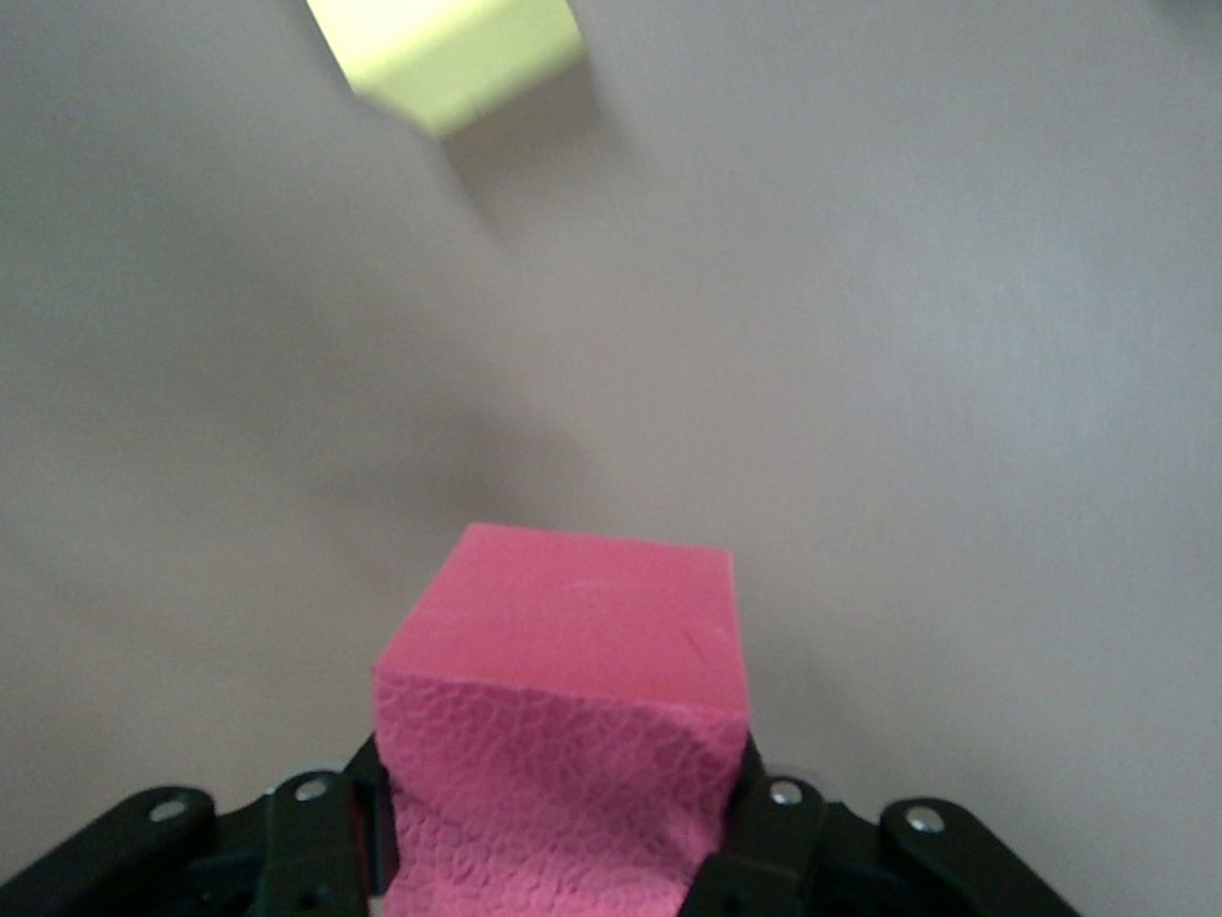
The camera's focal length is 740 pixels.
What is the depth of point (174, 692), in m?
0.322
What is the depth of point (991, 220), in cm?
23.9
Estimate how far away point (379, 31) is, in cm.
18.5
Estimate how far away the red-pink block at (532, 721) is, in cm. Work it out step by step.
True span: about 5.9 cm
Endpoints: (377, 721), (747, 721)
Span in the image = 747 - 377 = 370 px
Distance = focal length * true span / span in the image = 740 * 5.9 / 370 = 11.8 cm
